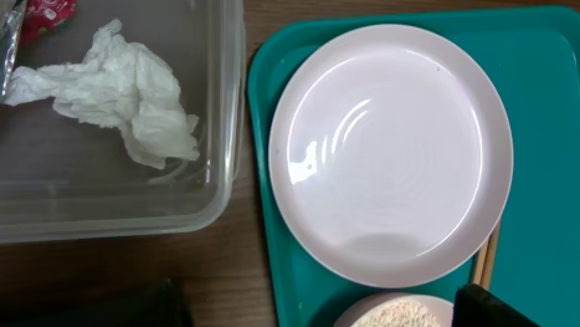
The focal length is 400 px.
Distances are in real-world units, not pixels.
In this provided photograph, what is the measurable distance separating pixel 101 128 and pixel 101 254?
8.1 cm

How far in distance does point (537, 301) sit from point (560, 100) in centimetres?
17.2

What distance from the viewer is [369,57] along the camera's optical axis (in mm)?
289

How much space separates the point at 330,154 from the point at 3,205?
0.688 ft

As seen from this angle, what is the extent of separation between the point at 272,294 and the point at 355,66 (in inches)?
6.83

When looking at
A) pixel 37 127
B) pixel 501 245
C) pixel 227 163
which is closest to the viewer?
pixel 227 163

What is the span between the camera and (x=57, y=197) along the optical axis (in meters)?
0.263

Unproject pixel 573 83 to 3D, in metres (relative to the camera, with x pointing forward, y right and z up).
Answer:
(0.332, 0.247, 0.069)

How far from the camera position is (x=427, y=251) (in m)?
0.297

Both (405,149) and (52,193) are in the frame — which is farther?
(405,149)

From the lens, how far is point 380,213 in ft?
0.970

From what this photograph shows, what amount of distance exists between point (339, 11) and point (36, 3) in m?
0.193

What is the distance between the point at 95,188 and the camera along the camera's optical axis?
266mm

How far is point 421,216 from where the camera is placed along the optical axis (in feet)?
0.985

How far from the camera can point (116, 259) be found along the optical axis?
10.72 inches

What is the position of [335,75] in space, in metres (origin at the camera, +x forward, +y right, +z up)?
(0.286, 0.033, 0.063)

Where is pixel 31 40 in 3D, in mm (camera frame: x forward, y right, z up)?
(250, -154, 74)

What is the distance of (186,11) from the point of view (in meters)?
0.280

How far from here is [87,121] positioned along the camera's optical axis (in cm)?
24.4

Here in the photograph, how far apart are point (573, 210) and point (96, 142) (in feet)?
1.240

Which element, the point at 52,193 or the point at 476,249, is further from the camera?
the point at 476,249

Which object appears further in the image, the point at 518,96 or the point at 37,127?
the point at 518,96

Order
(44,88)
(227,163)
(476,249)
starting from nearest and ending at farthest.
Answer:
(227,163), (44,88), (476,249)
